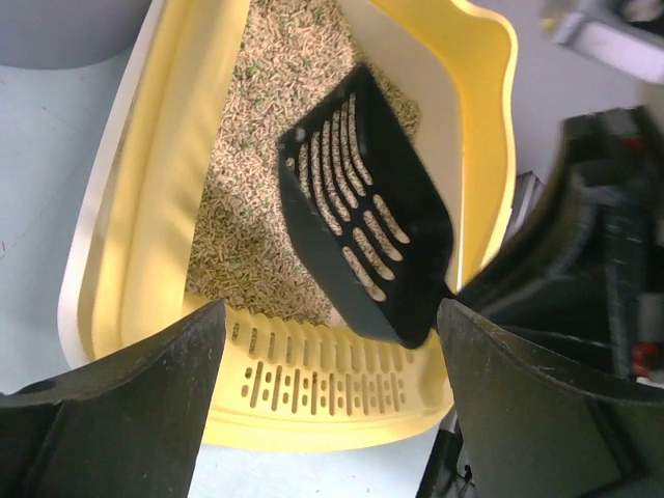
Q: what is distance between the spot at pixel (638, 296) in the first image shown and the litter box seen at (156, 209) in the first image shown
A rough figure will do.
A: Around 22 centimetres.
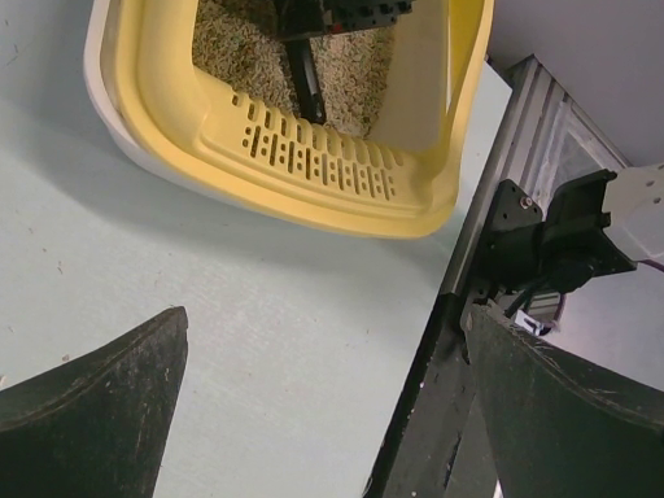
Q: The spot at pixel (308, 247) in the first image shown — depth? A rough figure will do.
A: Around 16 centimetres.
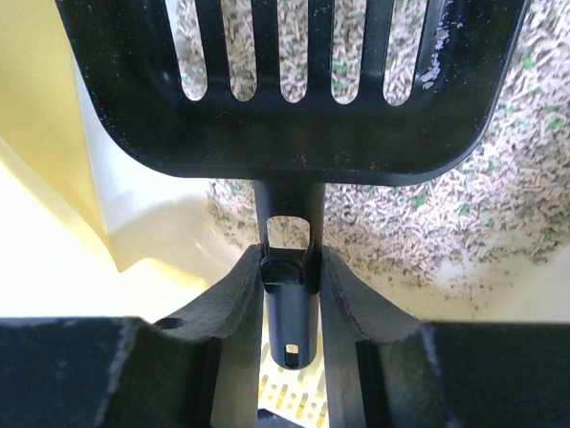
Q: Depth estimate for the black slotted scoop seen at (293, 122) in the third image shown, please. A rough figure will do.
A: Around 12 centimetres.
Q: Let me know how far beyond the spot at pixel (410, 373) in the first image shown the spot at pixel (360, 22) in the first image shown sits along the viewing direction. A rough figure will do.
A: Around 7 centimetres.
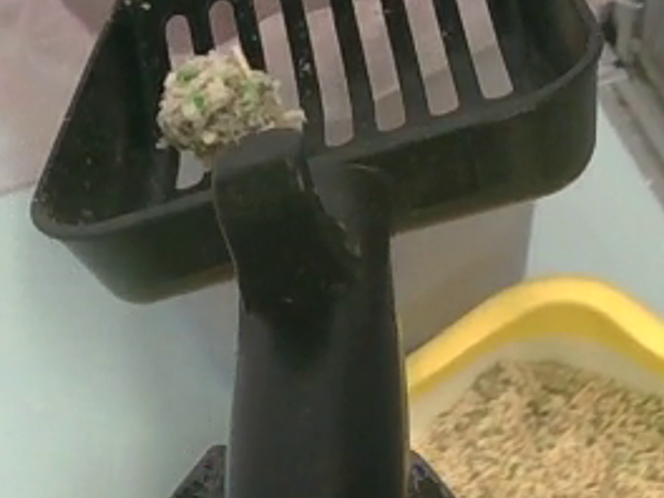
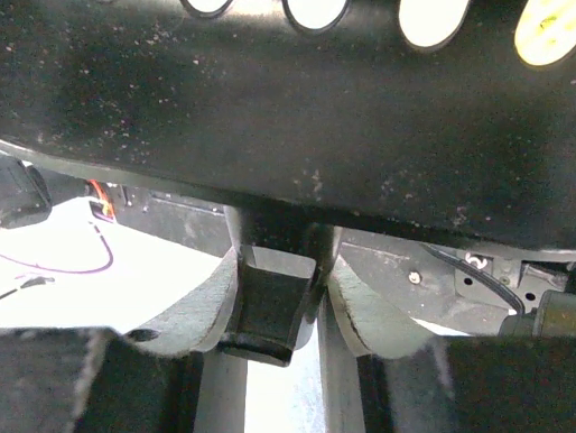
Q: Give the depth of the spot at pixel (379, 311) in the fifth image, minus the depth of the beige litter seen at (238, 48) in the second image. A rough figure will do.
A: -32 centimetres.
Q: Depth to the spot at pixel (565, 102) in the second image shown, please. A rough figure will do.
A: Around 69 centimetres.
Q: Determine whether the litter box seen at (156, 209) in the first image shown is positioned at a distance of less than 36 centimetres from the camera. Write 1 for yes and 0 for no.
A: 1
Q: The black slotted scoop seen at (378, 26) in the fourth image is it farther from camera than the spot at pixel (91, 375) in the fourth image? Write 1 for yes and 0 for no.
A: 0
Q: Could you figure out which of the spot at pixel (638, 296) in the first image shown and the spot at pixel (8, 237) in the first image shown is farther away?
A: The spot at pixel (8, 237) in the first image shown.
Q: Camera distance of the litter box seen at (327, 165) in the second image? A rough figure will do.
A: Around 34 centimetres.
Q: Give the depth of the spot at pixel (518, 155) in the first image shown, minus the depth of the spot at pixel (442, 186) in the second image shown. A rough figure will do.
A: 18 centimetres.
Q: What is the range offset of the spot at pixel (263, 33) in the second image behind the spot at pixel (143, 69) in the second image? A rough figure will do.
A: Around 13 centimetres.
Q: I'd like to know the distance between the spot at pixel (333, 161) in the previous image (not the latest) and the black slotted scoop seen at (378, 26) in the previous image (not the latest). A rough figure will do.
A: Around 8 centimetres.
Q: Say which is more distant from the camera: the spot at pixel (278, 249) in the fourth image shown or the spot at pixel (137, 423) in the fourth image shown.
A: The spot at pixel (137, 423) in the fourth image shown.
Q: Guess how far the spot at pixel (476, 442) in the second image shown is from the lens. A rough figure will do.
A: Around 47 centimetres.
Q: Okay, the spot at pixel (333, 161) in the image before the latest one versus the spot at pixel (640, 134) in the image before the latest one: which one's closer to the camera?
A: The spot at pixel (333, 161) in the image before the latest one.
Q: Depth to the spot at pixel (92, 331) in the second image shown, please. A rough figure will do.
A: Around 33 centimetres.
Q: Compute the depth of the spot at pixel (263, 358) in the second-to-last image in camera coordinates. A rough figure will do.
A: Around 12 centimetres.
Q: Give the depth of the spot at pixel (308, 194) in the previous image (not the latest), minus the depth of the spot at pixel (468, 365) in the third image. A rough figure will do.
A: 9 centimetres.
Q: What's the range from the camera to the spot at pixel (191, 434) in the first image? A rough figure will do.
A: Around 11 centimetres.
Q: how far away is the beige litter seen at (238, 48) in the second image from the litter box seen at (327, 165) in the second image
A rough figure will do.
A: Around 14 centimetres.
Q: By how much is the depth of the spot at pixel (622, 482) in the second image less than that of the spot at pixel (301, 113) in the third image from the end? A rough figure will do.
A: 6 centimetres.
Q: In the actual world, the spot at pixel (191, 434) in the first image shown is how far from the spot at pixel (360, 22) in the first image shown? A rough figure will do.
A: Around 37 centimetres.
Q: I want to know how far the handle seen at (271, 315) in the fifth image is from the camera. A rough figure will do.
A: Around 11 centimetres.
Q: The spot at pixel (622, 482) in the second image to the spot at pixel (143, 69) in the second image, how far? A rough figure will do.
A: Around 30 centimetres.
